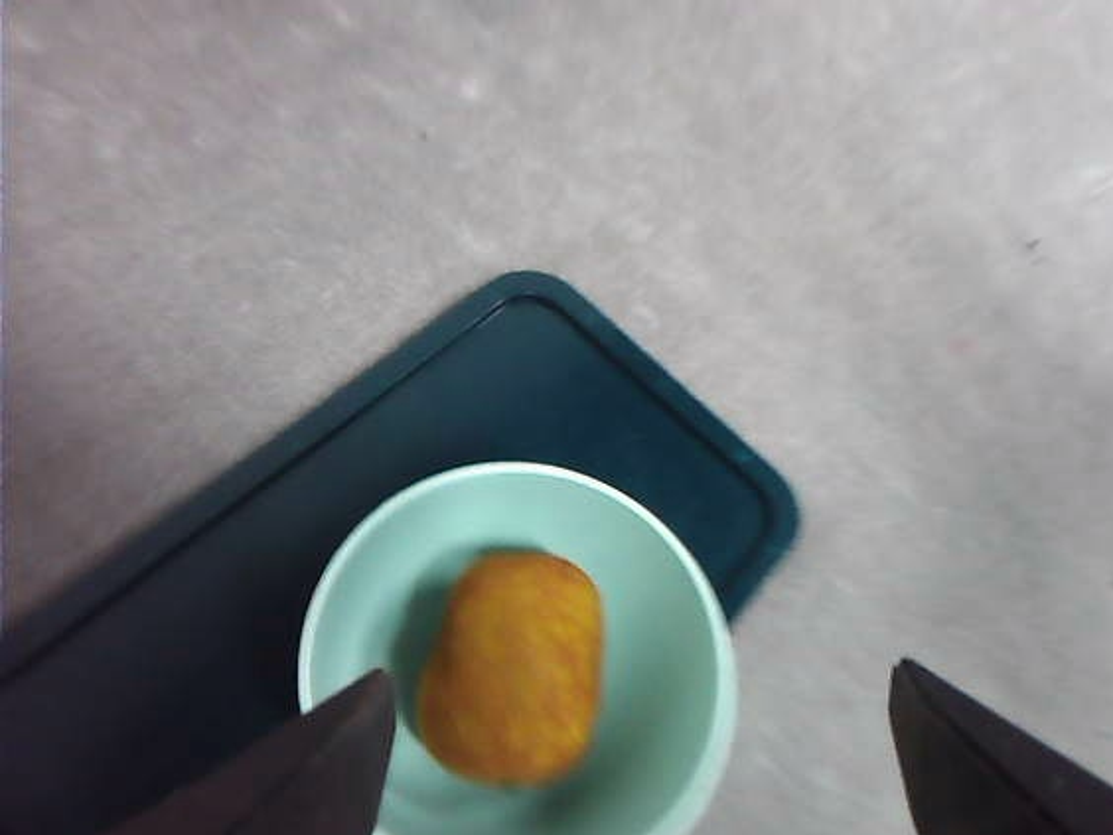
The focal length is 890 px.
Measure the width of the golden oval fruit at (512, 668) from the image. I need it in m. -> Roughly 0.053 meters
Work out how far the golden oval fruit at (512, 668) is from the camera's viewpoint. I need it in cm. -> Roughly 26.1 centimeters
